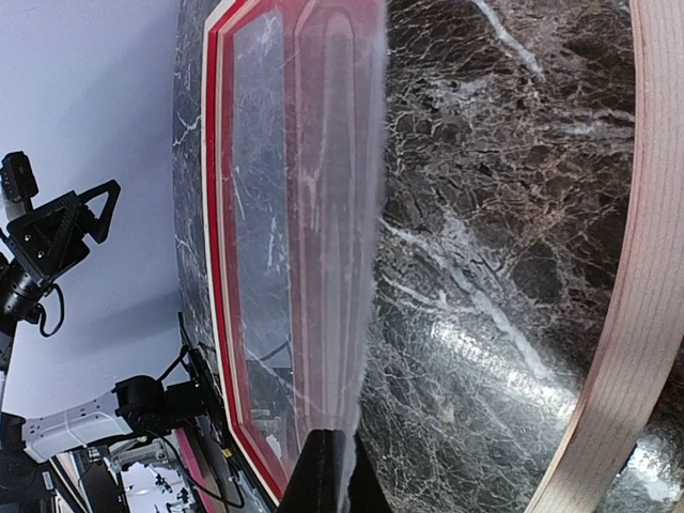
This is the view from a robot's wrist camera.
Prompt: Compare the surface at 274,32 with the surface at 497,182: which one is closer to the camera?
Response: The surface at 497,182

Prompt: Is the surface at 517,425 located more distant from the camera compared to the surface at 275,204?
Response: No

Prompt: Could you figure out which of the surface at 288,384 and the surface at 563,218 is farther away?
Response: The surface at 288,384

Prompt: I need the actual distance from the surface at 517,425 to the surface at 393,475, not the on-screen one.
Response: Approximately 8.9 cm

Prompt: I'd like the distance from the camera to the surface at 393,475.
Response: Approximately 16.4 cm

